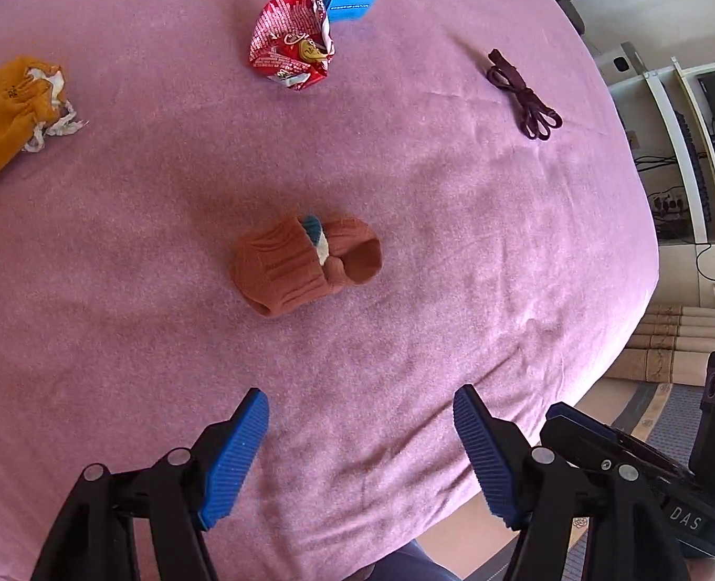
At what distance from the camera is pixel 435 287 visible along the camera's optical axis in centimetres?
23.5

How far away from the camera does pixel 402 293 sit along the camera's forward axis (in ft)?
0.74

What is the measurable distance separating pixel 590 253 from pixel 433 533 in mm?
780

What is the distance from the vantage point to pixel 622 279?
13.75 inches

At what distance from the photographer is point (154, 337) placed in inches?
6.54

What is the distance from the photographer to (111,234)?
0.511ft

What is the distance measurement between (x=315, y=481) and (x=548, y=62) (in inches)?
22.78

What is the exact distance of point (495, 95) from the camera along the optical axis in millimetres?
271

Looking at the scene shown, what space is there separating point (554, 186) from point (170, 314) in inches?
14.93

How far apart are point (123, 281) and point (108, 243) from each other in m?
0.03

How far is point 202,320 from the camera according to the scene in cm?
17.7

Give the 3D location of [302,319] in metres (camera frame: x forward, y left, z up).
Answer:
(0.197, 0.034, -0.018)

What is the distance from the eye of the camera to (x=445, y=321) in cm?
24.0

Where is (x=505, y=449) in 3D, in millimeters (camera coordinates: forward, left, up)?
(77, -42, -44)

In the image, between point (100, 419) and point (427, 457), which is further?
point (427, 457)

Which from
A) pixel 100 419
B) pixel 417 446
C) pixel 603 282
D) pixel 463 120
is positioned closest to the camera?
pixel 100 419

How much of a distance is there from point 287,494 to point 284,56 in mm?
294

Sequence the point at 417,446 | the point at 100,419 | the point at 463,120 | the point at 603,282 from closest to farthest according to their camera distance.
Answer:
the point at 100,419 < the point at 417,446 < the point at 463,120 < the point at 603,282

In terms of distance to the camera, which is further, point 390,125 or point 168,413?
point 390,125

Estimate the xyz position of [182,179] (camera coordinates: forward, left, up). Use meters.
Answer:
(0.172, 0.109, 0.071)

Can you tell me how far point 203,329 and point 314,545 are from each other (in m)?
0.18

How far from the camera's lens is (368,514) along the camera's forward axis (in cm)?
20.2

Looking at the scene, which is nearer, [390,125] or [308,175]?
[308,175]
